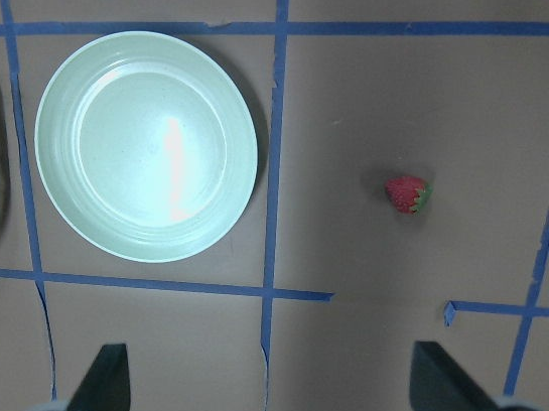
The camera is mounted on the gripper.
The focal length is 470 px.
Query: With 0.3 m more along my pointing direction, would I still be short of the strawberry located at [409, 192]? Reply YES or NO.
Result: NO
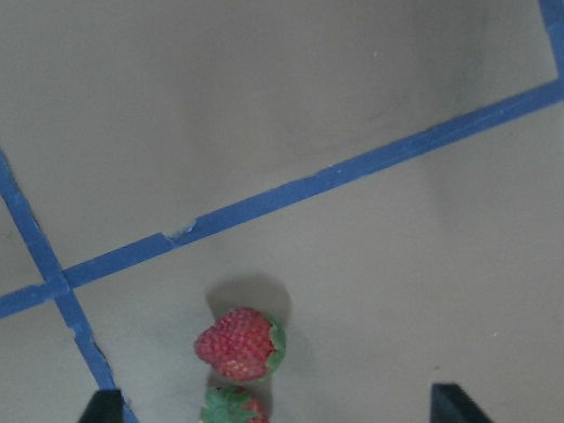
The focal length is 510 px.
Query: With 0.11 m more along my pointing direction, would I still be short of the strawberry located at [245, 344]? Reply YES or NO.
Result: NO
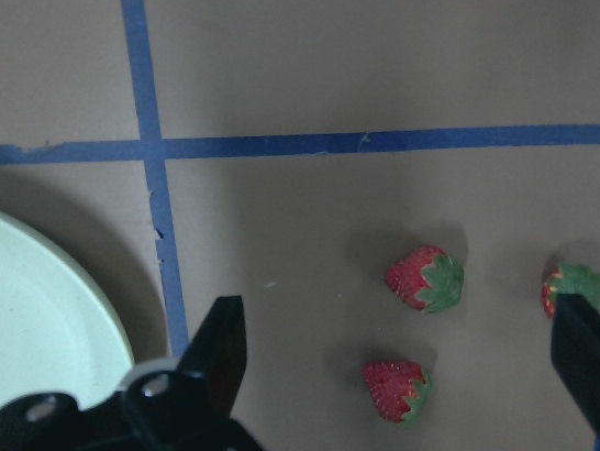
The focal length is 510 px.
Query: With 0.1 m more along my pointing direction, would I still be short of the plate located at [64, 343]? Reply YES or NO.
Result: NO
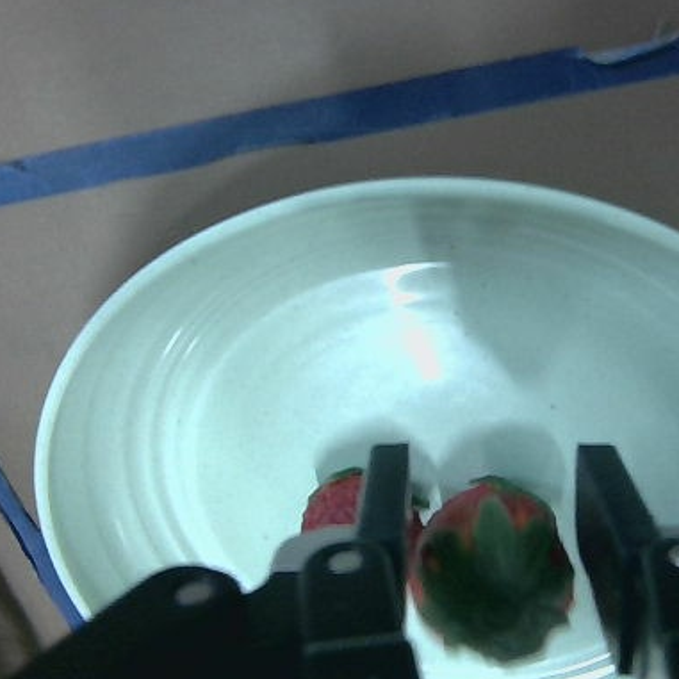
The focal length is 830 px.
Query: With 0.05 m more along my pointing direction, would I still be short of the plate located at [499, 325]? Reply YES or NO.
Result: NO
